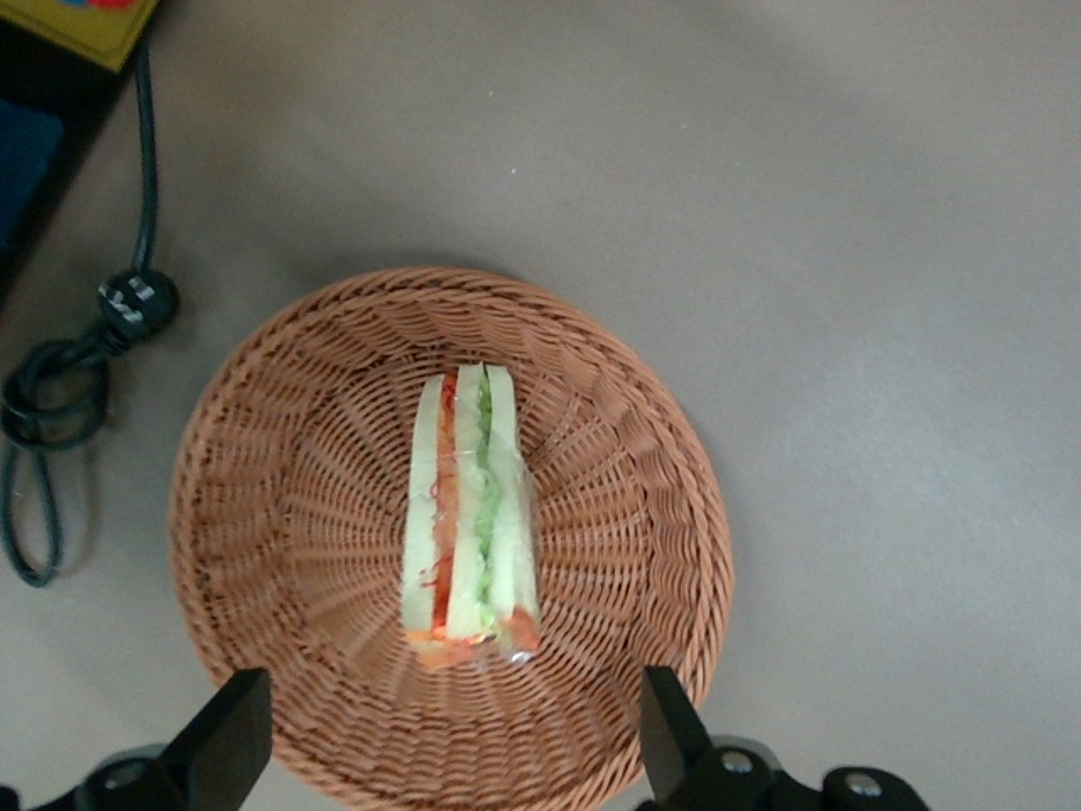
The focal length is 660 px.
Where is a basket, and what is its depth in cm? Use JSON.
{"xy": [255, 506], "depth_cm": 37.3}
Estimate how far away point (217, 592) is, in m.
0.360
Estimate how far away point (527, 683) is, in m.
0.367
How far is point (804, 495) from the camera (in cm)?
34.2
